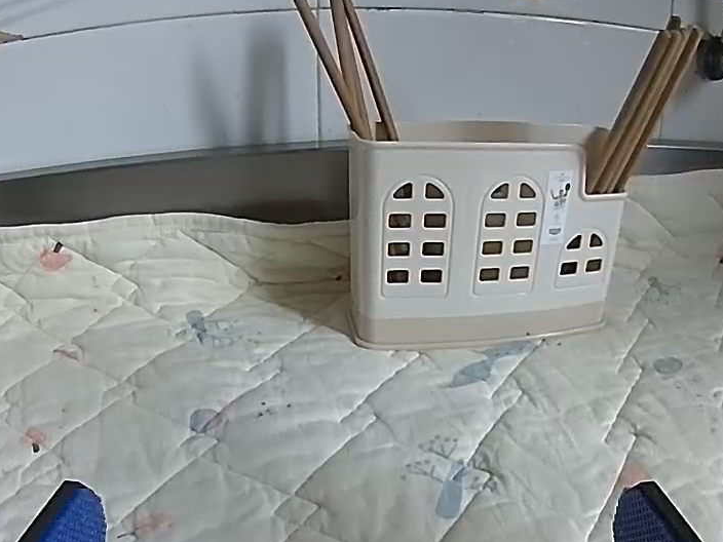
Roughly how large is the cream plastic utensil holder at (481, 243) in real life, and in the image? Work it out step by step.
Physical span ≈ 15.9 cm
Edge pixels: (485, 122), (490, 343)
Span in pixels = sqrt((490 - 485)^2 + (343 - 122)^2) = 221 px
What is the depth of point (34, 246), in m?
0.446
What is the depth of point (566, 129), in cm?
44.4
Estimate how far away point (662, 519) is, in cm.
8.7
